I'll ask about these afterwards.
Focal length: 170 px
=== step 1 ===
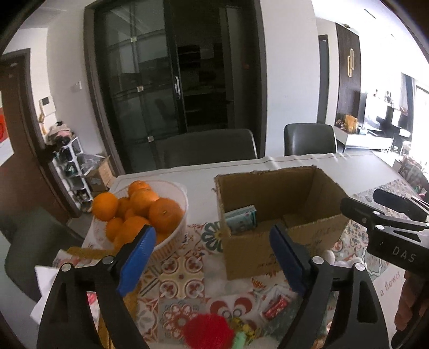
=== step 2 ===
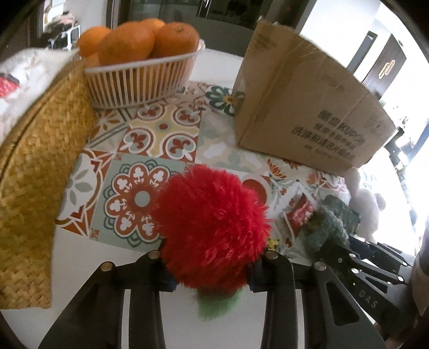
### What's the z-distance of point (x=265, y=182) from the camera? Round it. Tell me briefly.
The depth is 7 inches.

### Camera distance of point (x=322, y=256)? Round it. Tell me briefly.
5 inches, roughly.

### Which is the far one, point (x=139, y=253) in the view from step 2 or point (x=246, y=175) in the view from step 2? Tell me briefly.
Point (x=246, y=175) in the view from step 2, it's more distant.

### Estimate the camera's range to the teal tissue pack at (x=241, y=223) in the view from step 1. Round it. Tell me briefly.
The depth is 13 inches.

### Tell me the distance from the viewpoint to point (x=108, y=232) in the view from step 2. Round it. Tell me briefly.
Point (x=108, y=232) in the view from step 2 sits about 5 inches away.

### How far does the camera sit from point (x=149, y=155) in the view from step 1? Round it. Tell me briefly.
About 63 inches.

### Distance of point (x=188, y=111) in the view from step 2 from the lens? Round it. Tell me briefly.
The camera is 9 inches from point (x=188, y=111) in the view from step 2.

